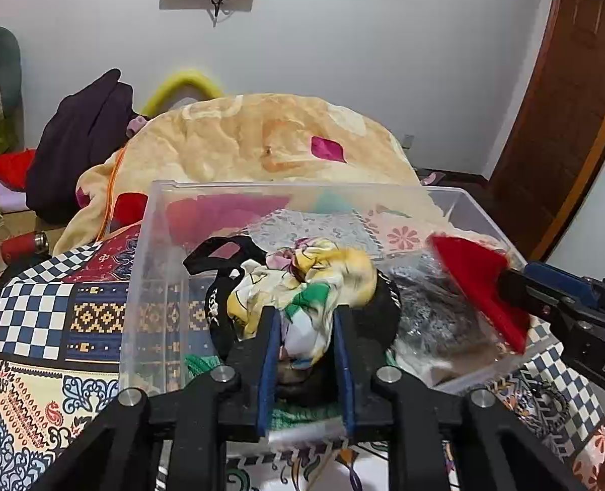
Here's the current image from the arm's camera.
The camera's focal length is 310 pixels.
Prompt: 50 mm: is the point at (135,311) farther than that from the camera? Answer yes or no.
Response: Yes.

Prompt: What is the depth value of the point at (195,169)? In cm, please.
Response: Maybe 60 cm.

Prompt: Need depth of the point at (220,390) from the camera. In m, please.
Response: I'd say 0.07 m.

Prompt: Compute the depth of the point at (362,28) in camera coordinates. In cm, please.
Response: I'd say 124 cm.

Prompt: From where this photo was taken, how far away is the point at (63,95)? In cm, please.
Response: Roughly 103 cm.

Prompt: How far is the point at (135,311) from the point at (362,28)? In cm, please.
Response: The distance is about 161 cm.

